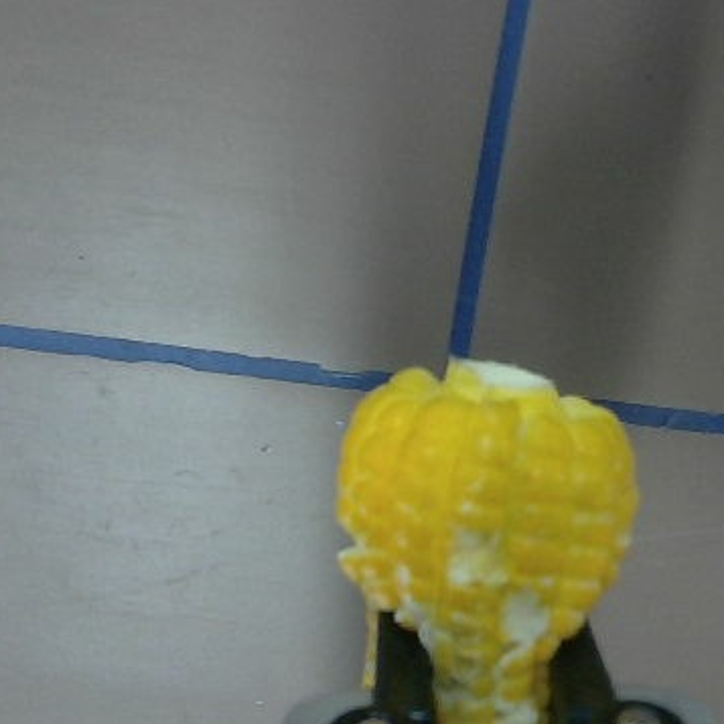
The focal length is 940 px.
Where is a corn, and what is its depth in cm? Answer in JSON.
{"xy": [485, 483], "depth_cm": 13.3}
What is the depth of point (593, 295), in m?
0.44
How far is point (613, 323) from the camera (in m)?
0.45
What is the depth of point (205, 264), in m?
0.44
